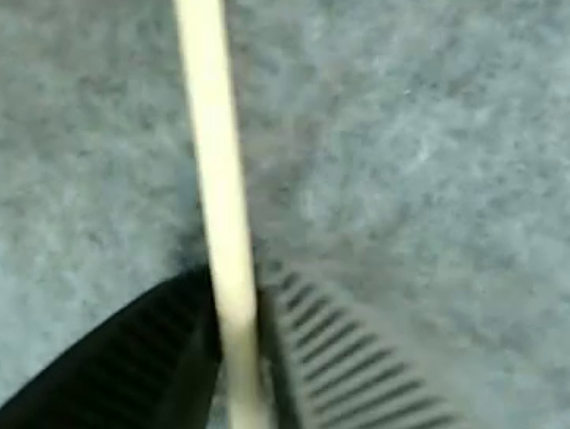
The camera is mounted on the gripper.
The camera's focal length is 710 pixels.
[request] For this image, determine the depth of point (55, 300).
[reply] Roughly 10.5 cm.
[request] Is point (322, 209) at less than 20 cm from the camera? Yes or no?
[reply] Yes
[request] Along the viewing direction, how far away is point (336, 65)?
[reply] 9.0 cm or so.
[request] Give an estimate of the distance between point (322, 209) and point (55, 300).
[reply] About 4.1 cm.
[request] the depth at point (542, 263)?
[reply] The camera is 10.7 cm from point (542, 263).
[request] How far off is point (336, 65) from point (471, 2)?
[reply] About 1.8 cm, straight-line.
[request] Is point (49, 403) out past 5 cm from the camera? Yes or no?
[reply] Yes
